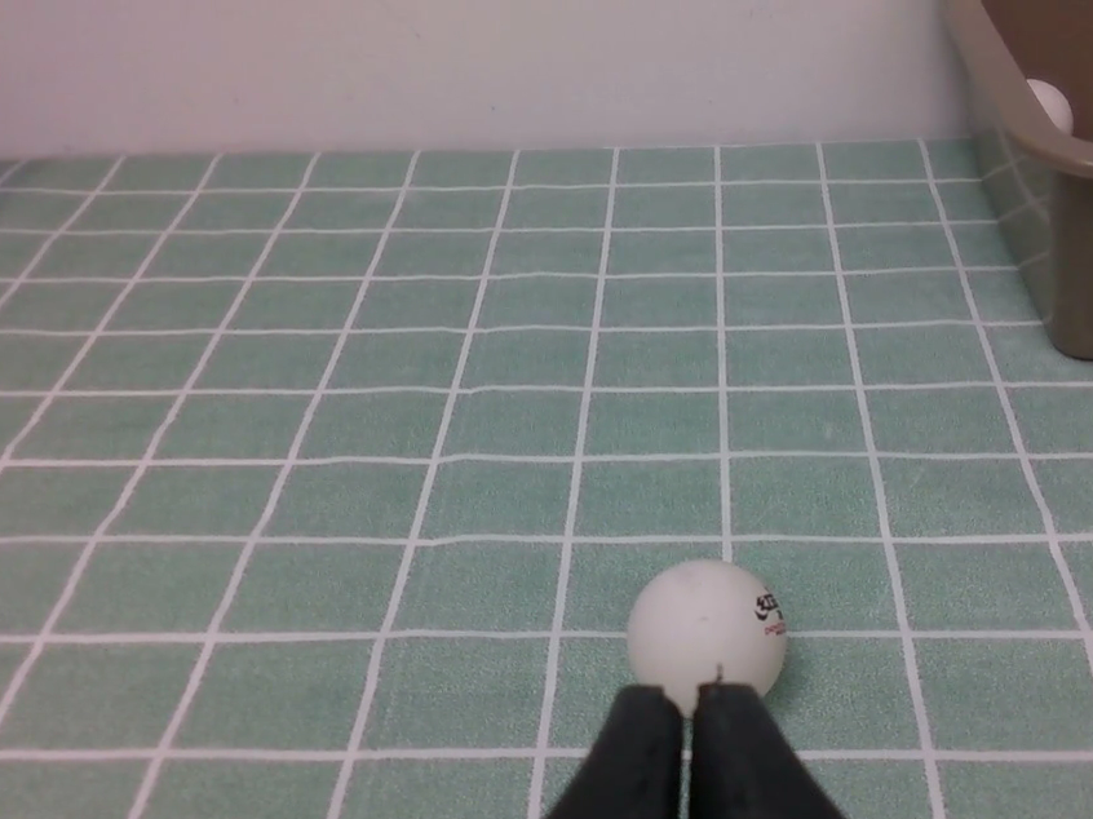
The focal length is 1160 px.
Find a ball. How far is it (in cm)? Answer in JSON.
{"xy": [703, 624], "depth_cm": 26.9}
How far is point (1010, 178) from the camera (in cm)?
41.8
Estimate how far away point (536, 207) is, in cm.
49.7
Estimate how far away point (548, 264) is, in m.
0.46
